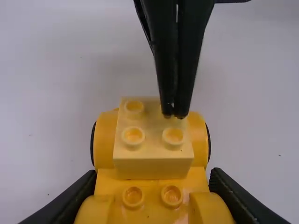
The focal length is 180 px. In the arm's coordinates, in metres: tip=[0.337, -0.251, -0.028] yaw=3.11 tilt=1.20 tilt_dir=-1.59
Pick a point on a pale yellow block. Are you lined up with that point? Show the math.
Pale yellow block: at (152, 161)
Going straight down, the gripper lands at: (154, 179)
Gap right in the picture ≈ 0.000 m
Gap up in the picture ≈ -0.005 m (as if seen from straight overhead; perspective puts the point's pixel above the landing spot)
Picture right, in the arm's axes = (cos(yaw), sin(yaw)) = (cos(3.11), sin(3.11)) = (-1.000, 0.032)
Picture up, in the arm's axes = (-sin(yaw), cos(yaw)) = (-0.032, -1.000)
Move = gap right * picture right + gap up * picture up = 0.000 * (-1.000, 0.032) + (-0.005) * (-0.032, -1.000) = (0.000, 0.005) m
New position = tip + move = (0.337, -0.251) + (0.000, 0.005) = (0.337, -0.246) m
Distance to move = sqrt(0.000^2 + 0.005^2) = 0.005 m
Lined up (within 0.02 m)? 0.005 < 0.02, so yes
